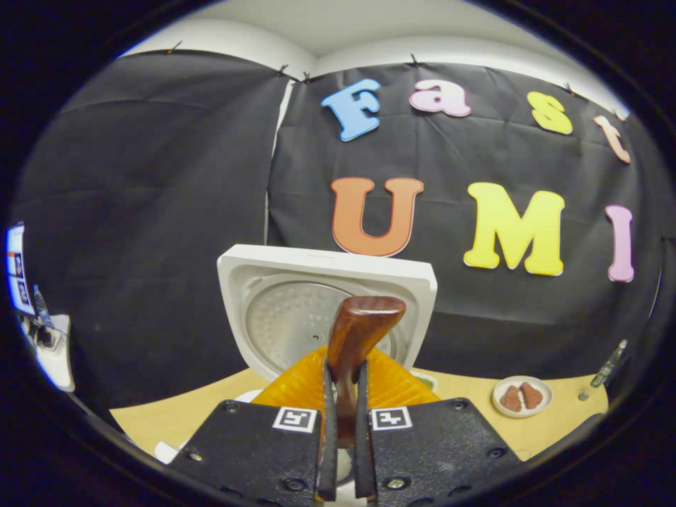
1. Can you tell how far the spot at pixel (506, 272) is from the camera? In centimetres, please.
Estimated at 53.3 centimetres.
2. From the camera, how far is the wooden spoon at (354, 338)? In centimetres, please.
Around 9.1 centimetres.
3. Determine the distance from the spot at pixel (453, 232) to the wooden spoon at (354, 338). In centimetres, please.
It comes to 63.4 centimetres.
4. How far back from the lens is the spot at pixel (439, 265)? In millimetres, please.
Roughly 631 millimetres from the viewpoint.
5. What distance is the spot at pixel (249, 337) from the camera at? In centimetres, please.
I'd say 21.8 centimetres.
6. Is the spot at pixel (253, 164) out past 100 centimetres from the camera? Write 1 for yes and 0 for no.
0
